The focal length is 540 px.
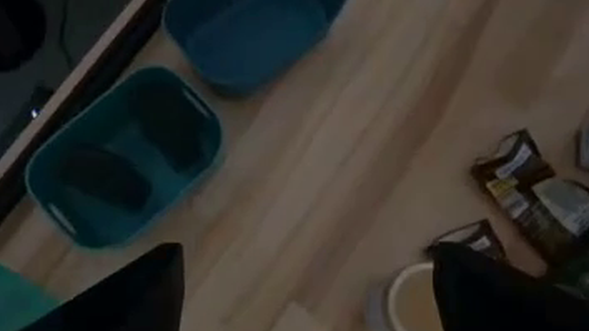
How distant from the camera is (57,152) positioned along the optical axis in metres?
0.44

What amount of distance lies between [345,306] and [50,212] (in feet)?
0.84

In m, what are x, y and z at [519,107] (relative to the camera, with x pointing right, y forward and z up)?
(0.212, 0.520, 0.055)

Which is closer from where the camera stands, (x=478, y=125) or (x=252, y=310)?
(x=252, y=310)

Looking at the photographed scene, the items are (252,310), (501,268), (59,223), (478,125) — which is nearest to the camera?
(501,268)

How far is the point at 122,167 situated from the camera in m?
0.40

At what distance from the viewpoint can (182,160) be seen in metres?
0.47

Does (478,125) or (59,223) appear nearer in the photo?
(59,223)

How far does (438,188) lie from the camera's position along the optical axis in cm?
49.5

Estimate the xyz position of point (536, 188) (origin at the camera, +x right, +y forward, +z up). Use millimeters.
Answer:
(211, 481, -21)

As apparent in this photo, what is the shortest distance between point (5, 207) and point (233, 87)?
232 millimetres

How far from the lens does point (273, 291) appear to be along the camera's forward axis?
1.521 feet

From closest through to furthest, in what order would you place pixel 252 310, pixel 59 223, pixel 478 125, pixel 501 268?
1. pixel 501 268
2. pixel 59 223
3. pixel 252 310
4. pixel 478 125

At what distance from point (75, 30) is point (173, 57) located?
41.76 inches

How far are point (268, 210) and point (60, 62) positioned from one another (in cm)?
114.6

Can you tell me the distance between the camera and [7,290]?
42.8 centimetres

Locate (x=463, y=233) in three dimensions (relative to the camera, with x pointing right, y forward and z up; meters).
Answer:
(0.141, 0.460, -0.058)

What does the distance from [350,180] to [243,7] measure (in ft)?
0.67

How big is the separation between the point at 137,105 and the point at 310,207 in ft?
0.58

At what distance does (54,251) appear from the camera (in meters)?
0.47

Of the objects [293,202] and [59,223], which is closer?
[59,223]

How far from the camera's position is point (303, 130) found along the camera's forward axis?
50.5cm

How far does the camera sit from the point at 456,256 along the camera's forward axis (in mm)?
100
